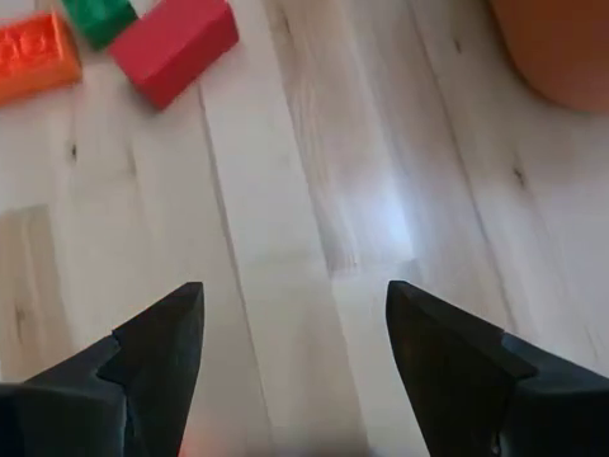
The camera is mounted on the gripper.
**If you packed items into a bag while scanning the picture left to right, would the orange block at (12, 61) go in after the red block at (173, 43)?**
No

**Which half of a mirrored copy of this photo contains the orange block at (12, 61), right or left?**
Right

